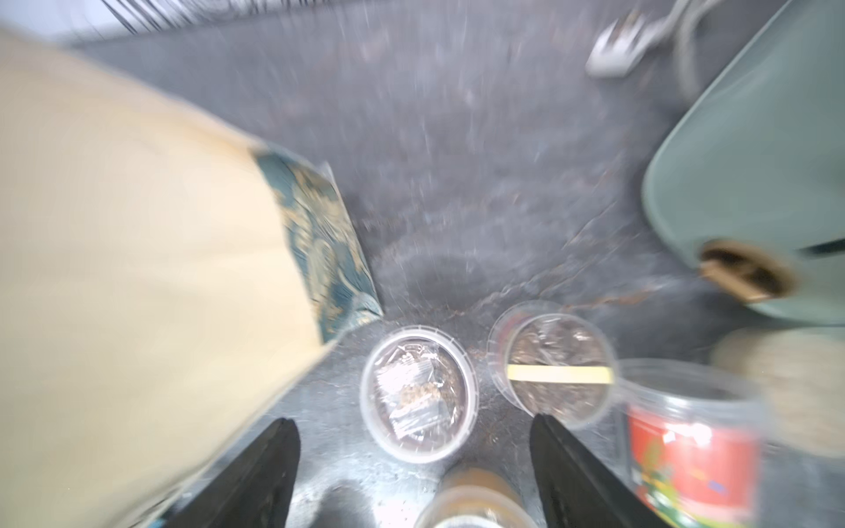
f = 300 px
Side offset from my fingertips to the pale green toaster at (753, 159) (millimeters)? 149 to the right
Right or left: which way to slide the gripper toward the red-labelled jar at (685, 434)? right
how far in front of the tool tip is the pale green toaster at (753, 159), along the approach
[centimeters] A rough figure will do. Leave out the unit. 7
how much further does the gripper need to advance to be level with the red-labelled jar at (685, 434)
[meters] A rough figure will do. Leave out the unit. 0.03
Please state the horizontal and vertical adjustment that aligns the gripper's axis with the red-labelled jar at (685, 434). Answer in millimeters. 132 to the right, 47 down
